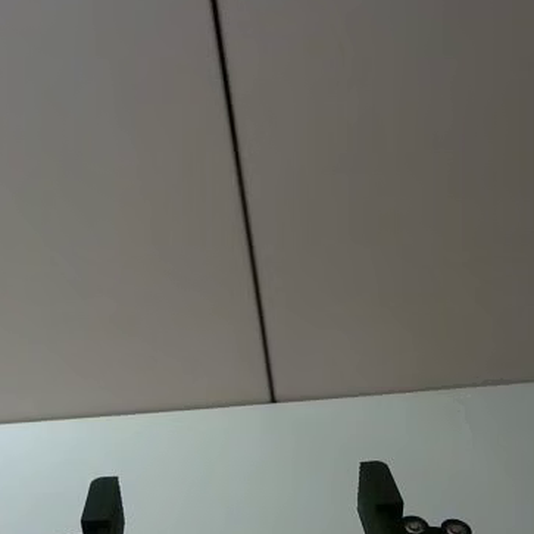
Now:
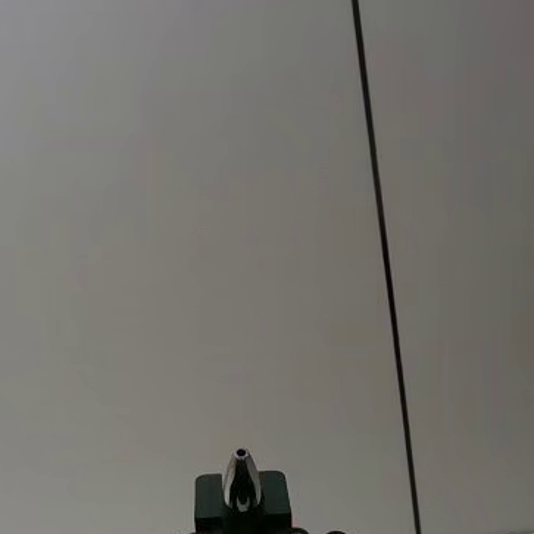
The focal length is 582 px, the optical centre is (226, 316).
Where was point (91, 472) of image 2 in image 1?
out of view
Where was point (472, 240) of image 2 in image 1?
[321, 65]
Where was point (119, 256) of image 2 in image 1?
out of view
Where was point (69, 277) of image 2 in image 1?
out of view
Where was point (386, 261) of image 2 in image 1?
[224, 85]
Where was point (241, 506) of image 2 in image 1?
moved
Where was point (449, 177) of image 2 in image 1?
out of view
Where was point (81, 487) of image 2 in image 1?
out of view
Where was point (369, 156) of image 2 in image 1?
out of view
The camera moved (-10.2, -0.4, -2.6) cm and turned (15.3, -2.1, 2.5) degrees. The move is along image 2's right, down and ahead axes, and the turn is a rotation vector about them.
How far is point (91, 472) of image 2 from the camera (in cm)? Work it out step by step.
Match in image 1: out of view, so can't triangulate
Depth by eye ~ 46.1 cm
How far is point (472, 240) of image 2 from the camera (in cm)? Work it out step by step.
Match in image 1: (321, 65)
Lens distortion: small
Corrected for the turn = (321, 65) rotated by (-15.3, 2.1, -2.5) degrees = (328, 229)
Disparity in x = 328 - 472 = -144 px
Pixels from centre = 328 - 226 = 102 px
Depth = (focal length * move right - pixels from centre * move ahead) / disparity = (582 * (-10.2) - 102 * (-2.6)) / (-144) = (-5936.4 - (-265.2)) / (-144) = -5671.2 / (-144) = 39.4 cm
